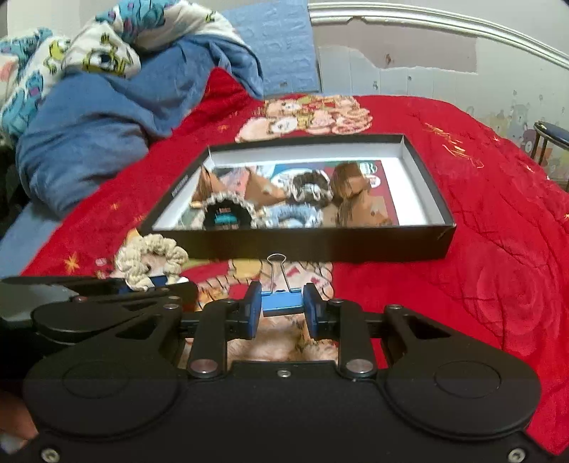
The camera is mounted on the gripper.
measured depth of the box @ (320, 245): 22.7 centimeters
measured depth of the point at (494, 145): 39.8 centimeters
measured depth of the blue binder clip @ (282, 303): 12.9 centimeters
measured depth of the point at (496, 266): 18.7 centimeters
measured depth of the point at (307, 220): 26.2 centimeters
